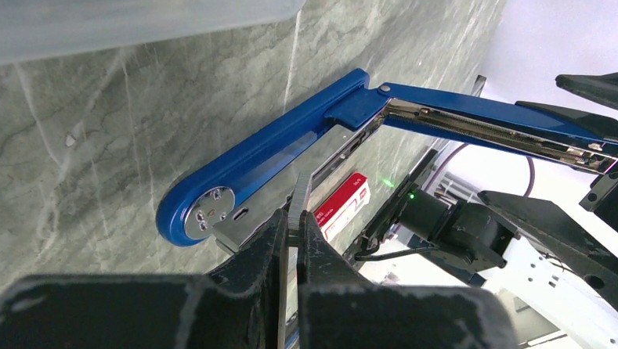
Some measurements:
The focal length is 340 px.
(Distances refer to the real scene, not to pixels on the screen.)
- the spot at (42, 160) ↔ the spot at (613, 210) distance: 12.3 inches
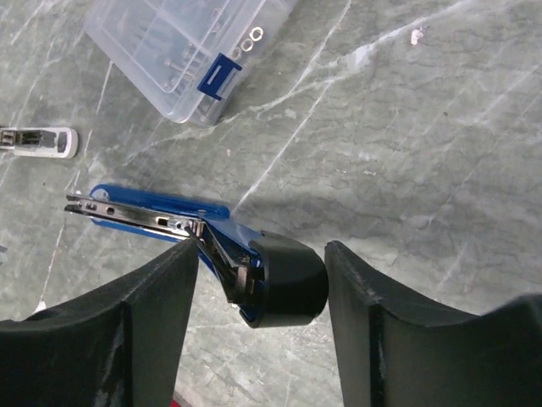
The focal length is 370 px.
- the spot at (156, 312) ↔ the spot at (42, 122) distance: 15.0 inches
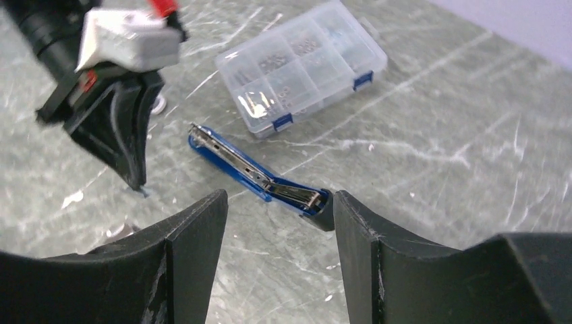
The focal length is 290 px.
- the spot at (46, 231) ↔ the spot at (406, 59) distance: 21.9 inches
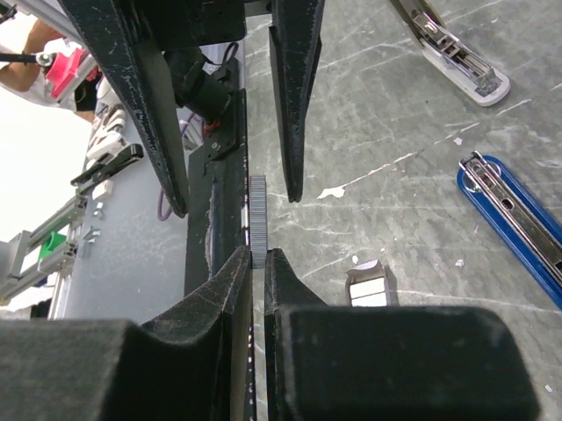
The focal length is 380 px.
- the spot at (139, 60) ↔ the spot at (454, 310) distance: 4.7 inches
